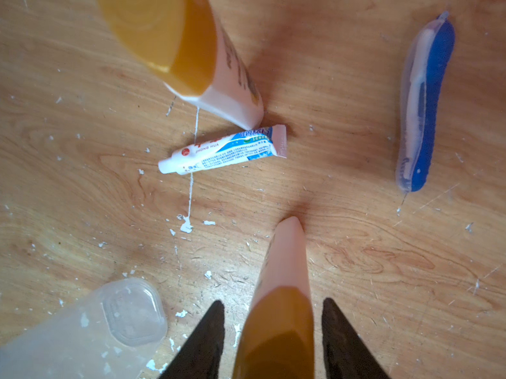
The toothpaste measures 19 mm across.
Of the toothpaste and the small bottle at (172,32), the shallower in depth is the small bottle.
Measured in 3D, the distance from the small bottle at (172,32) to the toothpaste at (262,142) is 100 mm.
